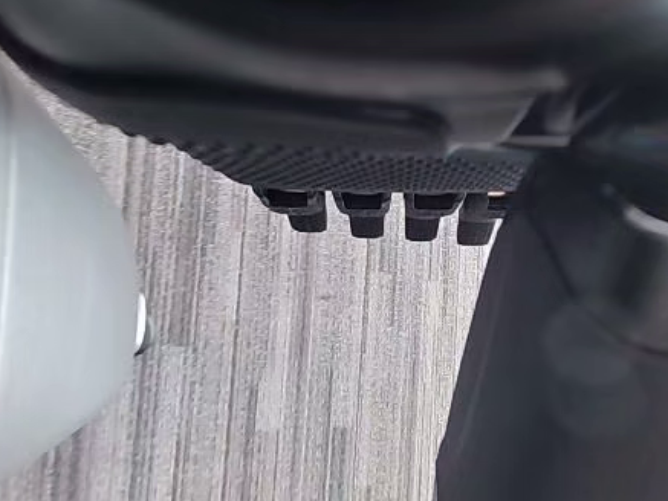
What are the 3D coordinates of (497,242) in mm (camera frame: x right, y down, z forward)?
(23, -1, 62)

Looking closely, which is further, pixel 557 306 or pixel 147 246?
pixel 147 246

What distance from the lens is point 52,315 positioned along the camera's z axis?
0.686ft

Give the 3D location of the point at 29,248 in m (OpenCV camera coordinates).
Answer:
(-0.111, 0.001, 0.191)

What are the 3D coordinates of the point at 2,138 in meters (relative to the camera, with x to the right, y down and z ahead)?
(-0.114, -0.038, 0.185)

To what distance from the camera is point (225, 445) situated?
23.96 inches

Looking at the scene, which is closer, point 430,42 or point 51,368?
point 430,42

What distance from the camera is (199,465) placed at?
592mm

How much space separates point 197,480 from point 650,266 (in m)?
0.65

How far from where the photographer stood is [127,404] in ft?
1.86

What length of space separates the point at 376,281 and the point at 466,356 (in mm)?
669

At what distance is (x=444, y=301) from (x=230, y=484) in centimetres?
43.6

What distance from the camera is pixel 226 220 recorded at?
642mm

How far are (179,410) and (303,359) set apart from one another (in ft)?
0.56

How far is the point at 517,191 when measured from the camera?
2.42 inches

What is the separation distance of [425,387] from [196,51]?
2.483 feet

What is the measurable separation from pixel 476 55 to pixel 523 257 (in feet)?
0.08

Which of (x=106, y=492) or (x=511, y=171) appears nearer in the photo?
(x=511, y=171)

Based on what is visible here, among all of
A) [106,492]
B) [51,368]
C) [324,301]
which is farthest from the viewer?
[324,301]

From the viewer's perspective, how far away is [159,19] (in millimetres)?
52

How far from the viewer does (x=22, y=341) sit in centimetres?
18.8

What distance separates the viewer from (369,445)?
69.6 centimetres

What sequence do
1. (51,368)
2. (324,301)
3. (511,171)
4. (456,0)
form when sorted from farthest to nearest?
(324,301)
(51,368)
(511,171)
(456,0)
